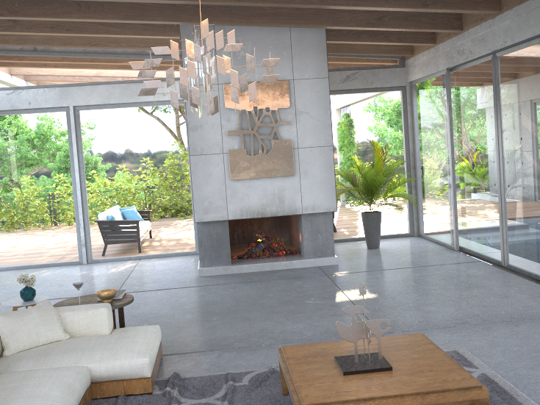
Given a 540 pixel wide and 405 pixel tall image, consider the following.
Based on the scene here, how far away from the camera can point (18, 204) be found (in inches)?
436

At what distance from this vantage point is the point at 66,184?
1110cm

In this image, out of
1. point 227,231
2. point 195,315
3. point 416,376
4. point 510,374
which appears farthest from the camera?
point 227,231

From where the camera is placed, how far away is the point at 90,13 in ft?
27.1

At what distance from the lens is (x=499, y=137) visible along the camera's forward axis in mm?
8233

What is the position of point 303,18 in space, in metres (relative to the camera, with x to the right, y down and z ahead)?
(0.43, -2.42, 8.51)

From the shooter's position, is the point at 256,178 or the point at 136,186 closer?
the point at 256,178

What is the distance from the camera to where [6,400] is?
3.95 meters

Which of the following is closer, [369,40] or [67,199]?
[369,40]

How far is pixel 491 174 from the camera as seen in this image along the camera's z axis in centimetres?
858

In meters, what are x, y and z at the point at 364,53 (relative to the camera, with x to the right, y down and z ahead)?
(1.57, -2.49, 10.80)

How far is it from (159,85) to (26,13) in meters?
5.49

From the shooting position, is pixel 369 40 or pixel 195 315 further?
pixel 369 40

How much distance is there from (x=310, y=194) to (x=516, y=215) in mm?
2806

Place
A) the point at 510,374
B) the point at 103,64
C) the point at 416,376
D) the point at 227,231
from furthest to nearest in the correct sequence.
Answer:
the point at 103,64, the point at 227,231, the point at 510,374, the point at 416,376

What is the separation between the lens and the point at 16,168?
36.1 ft

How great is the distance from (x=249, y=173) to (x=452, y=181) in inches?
122

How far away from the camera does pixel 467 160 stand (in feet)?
30.7

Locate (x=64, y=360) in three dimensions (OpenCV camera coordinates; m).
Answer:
(-1.48, 1.14, 4.75)

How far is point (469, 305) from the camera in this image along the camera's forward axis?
260 inches

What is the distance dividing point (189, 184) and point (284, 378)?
746 cm

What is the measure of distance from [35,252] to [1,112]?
2.41m

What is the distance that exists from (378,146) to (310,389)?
717 cm
